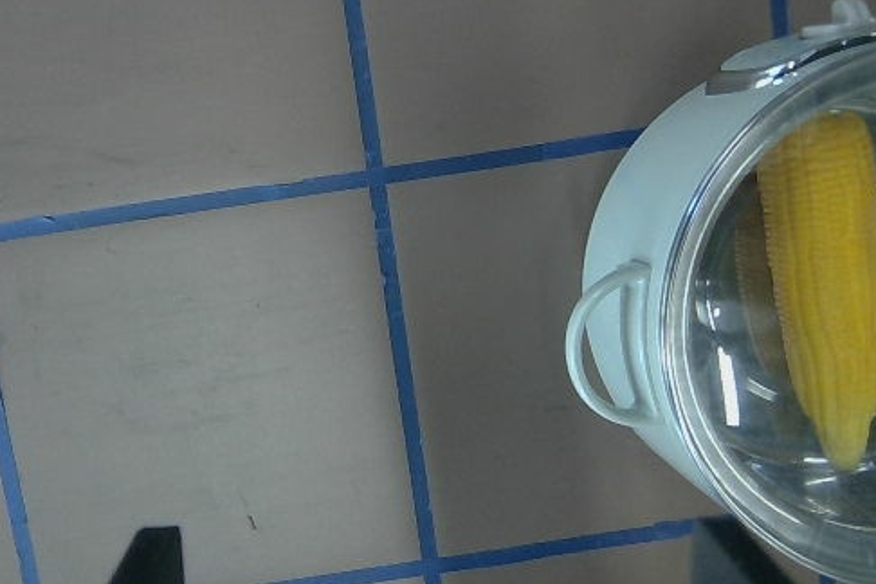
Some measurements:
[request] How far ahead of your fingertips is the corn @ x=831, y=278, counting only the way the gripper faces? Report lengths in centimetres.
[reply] About 23.8 centimetres, forward only.
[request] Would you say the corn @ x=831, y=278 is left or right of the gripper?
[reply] Right, that's it.
